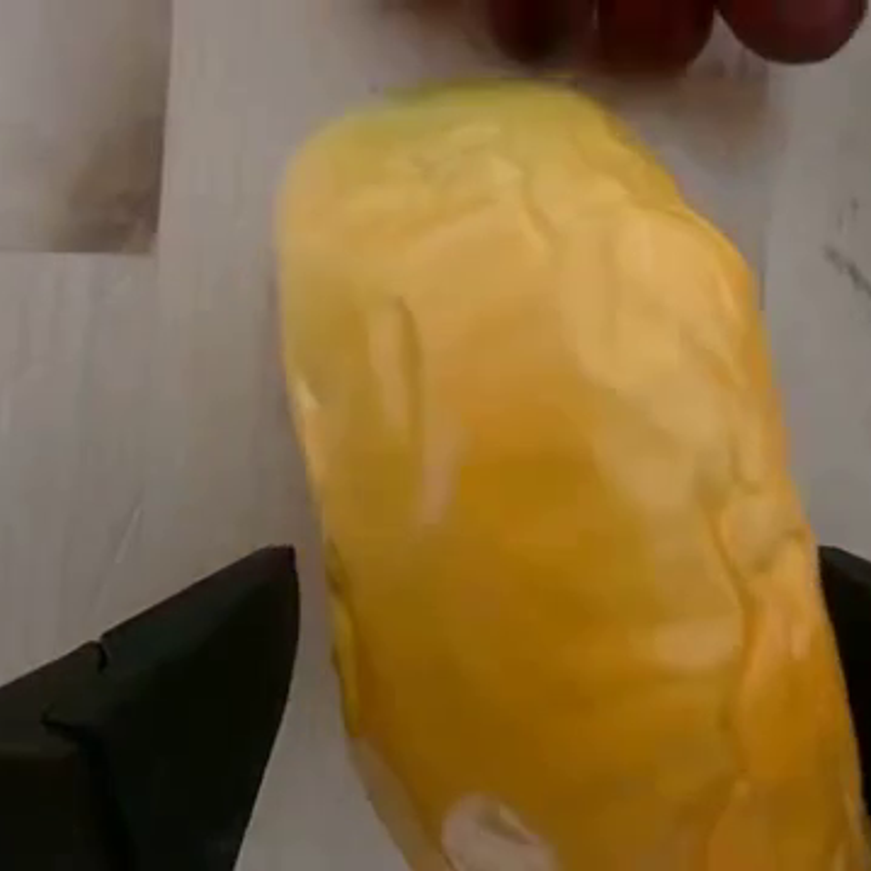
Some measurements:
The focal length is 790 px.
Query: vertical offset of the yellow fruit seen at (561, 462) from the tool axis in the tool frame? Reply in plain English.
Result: Shift 1.0 in up to line up.
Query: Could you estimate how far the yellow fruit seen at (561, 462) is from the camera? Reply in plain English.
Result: Estimated at 3.1 in.
